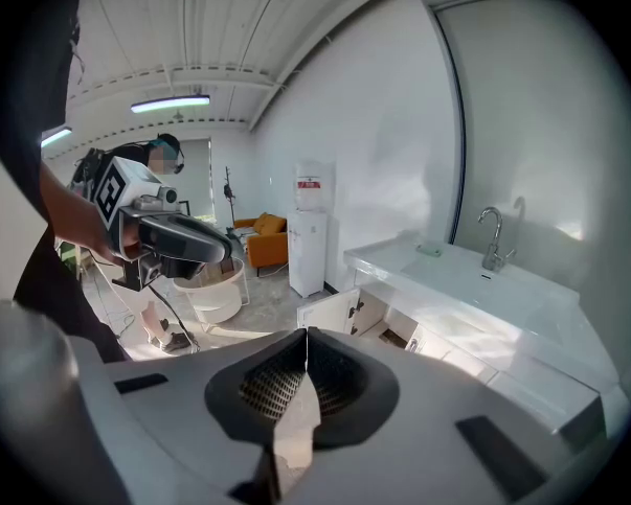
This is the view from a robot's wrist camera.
Pixel column 188, row 189 is at a depth of 2.86 m.
Judging by eye, pixel column 348, row 229 is 1.29 m from the camera.
The estimated depth of pixel column 373, row 224 from the camera is 1.08 m.
The Euclidean distance from pixel column 296, row 216 to pixel column 348, row 229 measures 0.47 m.
